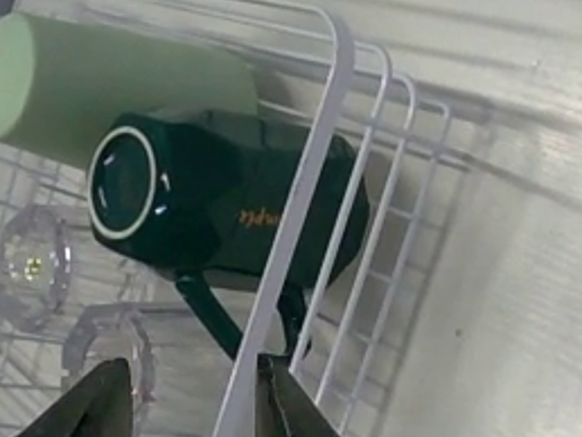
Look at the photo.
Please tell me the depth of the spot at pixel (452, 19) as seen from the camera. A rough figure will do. 43 cm
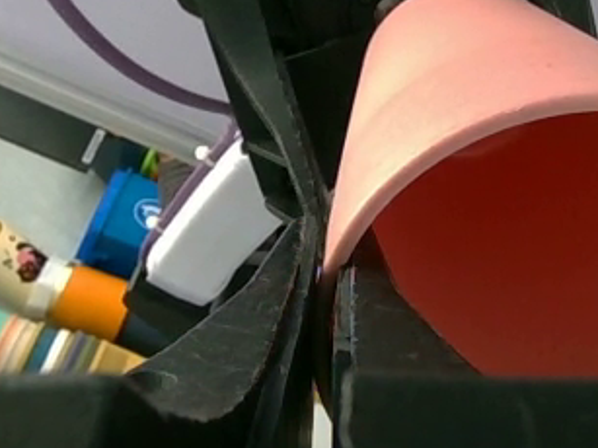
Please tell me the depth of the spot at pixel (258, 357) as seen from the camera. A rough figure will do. 8 cm
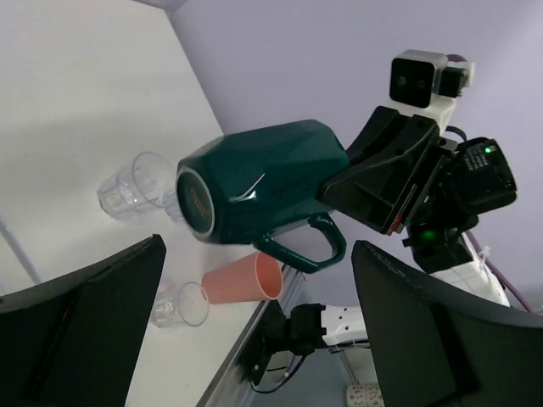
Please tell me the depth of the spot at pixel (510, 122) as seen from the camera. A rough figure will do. 67 cm
